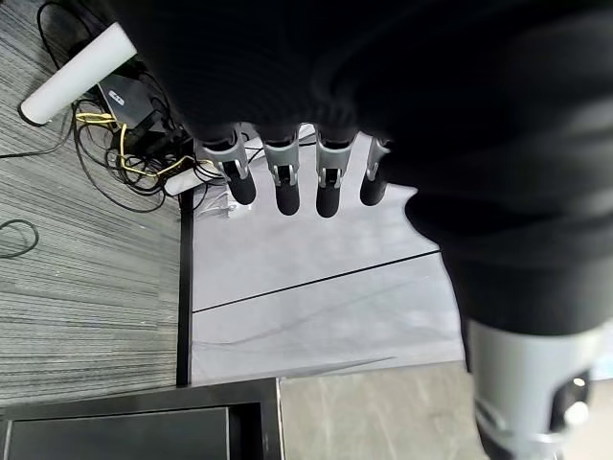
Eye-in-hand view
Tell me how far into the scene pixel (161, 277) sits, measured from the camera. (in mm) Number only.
823
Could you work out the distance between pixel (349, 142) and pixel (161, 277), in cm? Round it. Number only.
82
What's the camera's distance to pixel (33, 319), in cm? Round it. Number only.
56
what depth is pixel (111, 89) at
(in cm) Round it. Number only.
77
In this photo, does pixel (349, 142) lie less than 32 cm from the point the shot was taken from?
yes
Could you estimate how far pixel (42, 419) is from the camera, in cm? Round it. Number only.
34
